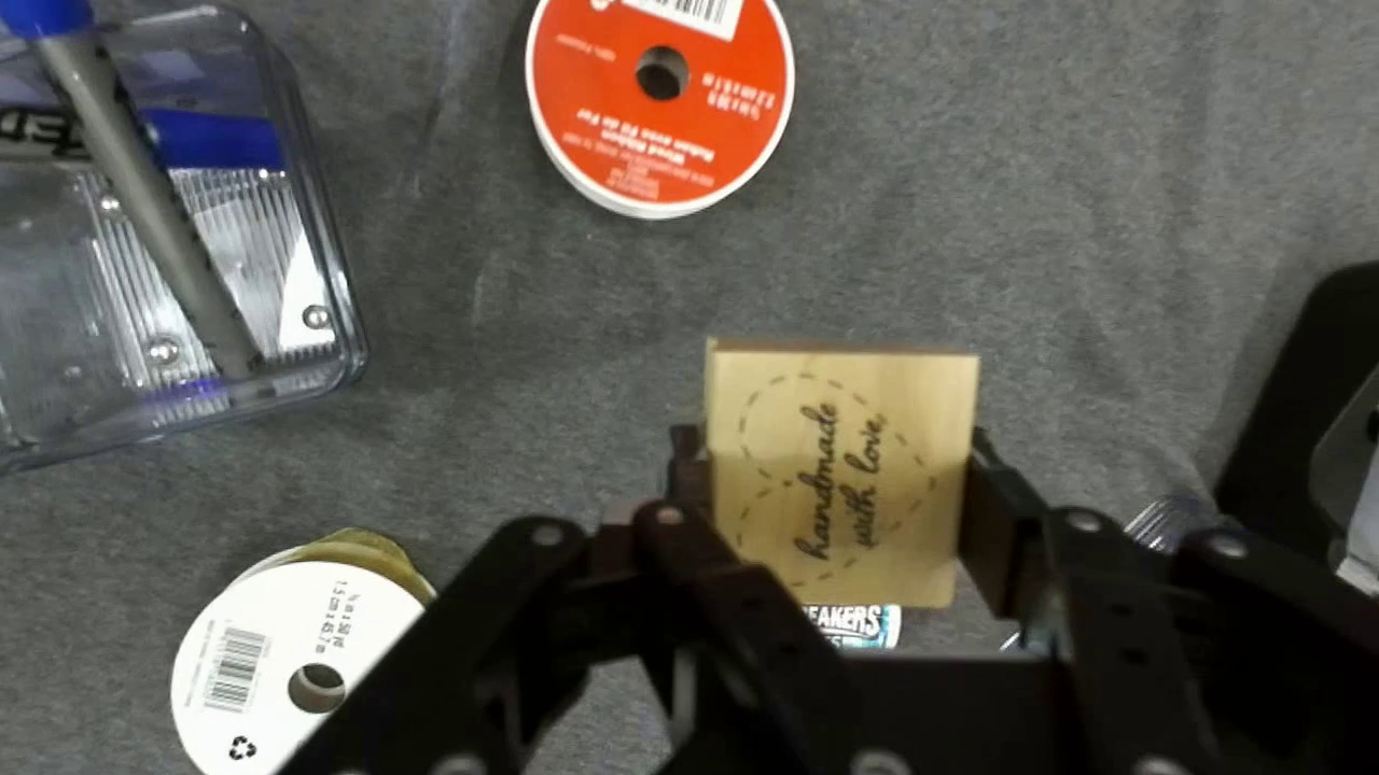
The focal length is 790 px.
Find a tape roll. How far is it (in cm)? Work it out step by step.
Pixel: (658, 73)
Opposite edges: (531, 109), (790, 109)
Size in pixels = 790 − 531 = 259 px
Actual size ≈ 9.8 cm
Distance from the camera = focal length × actual size ÷ size in pixels = 790 × 9.8 ÷ 259 = 29.9 cm
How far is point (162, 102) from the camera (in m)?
0.221
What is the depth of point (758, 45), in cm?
30.1
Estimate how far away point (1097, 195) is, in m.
0.359
